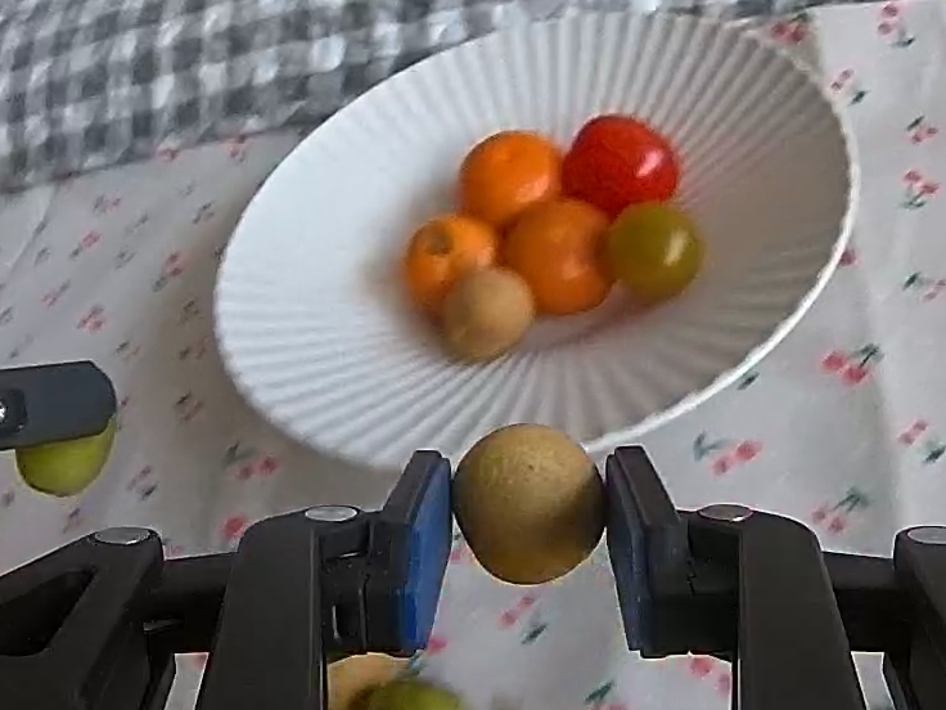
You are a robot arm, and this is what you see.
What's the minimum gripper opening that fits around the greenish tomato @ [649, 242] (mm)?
About 30 millimetres.

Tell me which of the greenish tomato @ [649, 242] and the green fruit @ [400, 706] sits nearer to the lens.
The green fruit.

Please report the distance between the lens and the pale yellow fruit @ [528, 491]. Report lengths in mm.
About 128 millimetres.

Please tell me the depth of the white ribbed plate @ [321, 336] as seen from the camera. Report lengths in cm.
About 31.4 centimetres.

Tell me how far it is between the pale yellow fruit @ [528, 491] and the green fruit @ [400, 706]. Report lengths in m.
About 0.119 metres.

